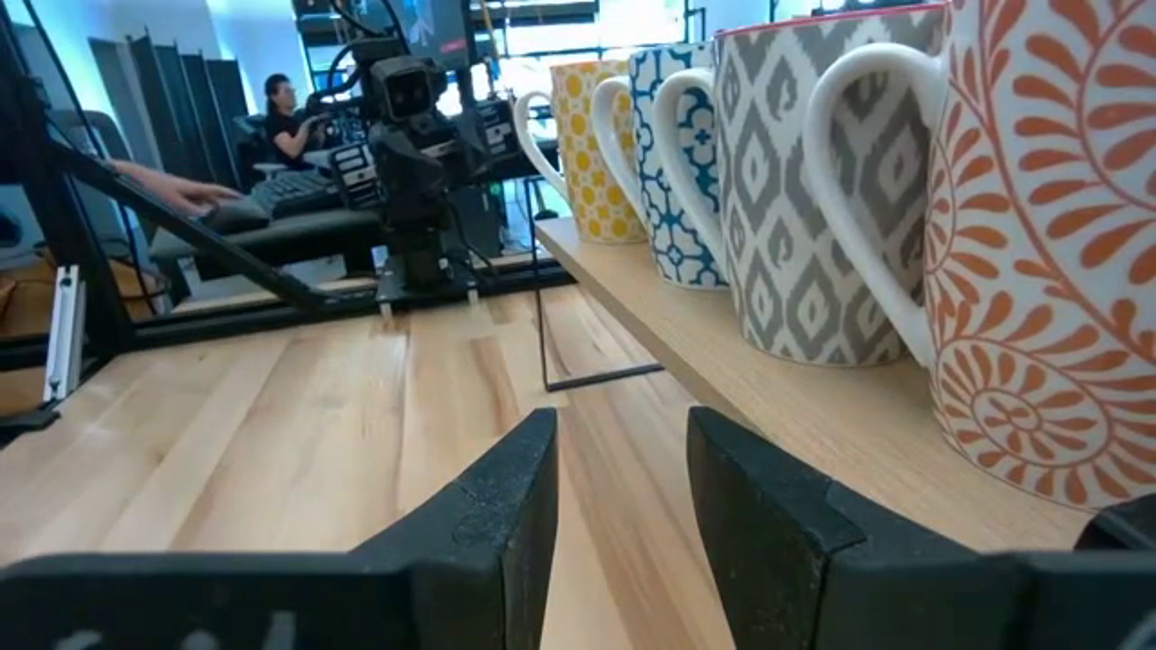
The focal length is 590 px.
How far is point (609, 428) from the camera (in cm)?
44.3
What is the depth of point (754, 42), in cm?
16.9
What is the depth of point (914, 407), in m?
0.170
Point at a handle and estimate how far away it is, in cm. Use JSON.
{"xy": [885, 56], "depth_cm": 13.5}
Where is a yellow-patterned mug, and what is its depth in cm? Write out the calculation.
Location: (607, 222)
Opposite edges: (567, 66), (588, 238)
Apparent span = √((588 - 567)² + (238 - 66)²) = 173 px
Actual span ≈ 10.4 cm
Distance = focal length × actual span / apparent span = 590 × 10.4 / 173 = 35.5 cm
